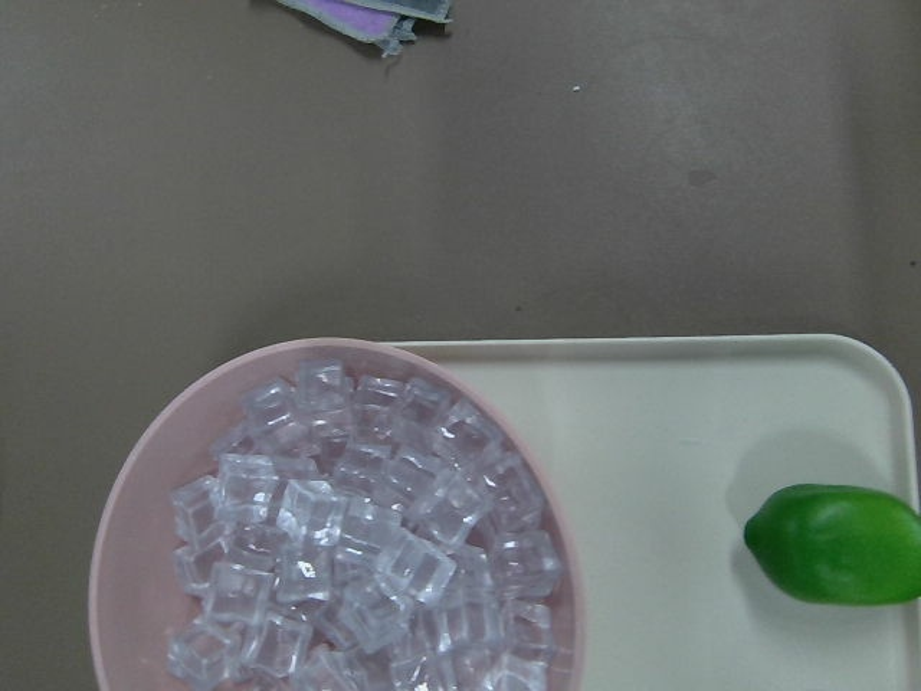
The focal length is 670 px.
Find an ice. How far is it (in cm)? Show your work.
Position in the image: (523, 557)
Endpoints: (522, 533), (530, 596)
Span in the image = √((530 - 522)² + (596 - 533)²) = 64 px
Actual span ≈ 2.5 cm
Depth = focal length · actual span / span in the image = 670 · 2.5 / 64 = 26.2 cm
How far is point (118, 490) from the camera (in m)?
0.279
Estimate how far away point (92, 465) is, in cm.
39.7
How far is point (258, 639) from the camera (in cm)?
29.6
